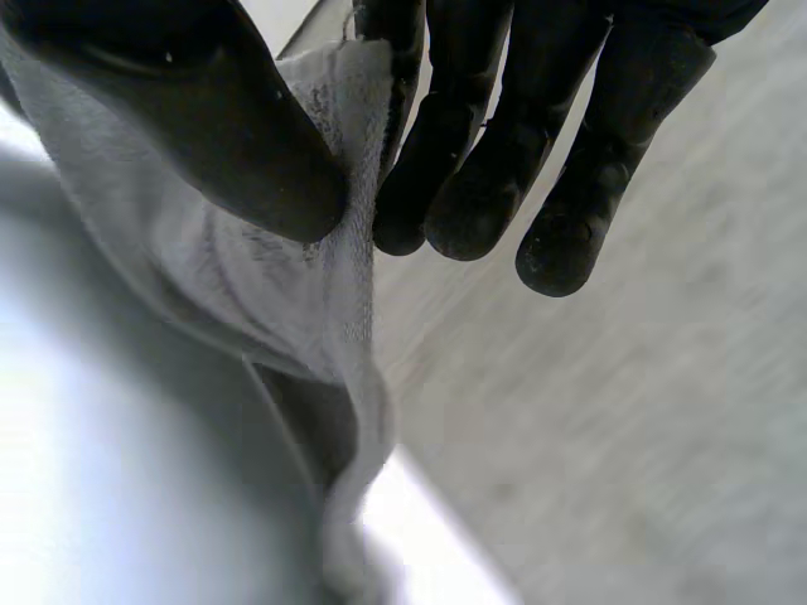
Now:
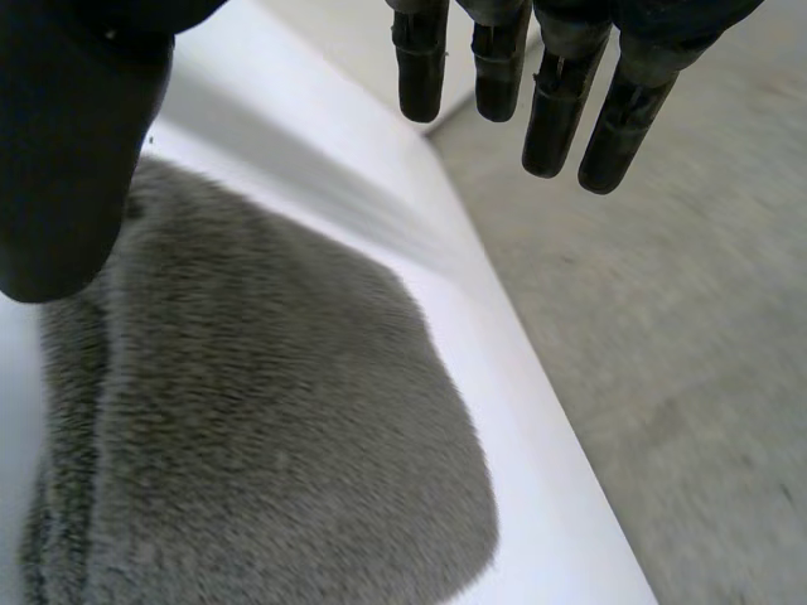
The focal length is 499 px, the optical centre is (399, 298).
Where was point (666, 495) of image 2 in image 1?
[426, 437]
